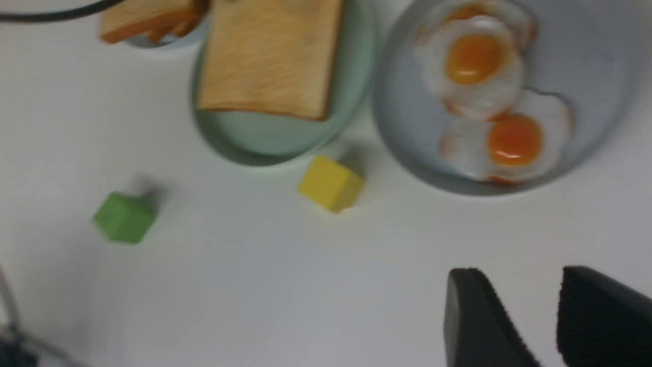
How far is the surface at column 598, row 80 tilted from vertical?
88°.
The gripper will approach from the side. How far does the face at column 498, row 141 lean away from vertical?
80°.
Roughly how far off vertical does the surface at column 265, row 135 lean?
89°.
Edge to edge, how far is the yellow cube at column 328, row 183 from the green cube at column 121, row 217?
170 millimetres.
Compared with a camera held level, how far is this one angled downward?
63°.
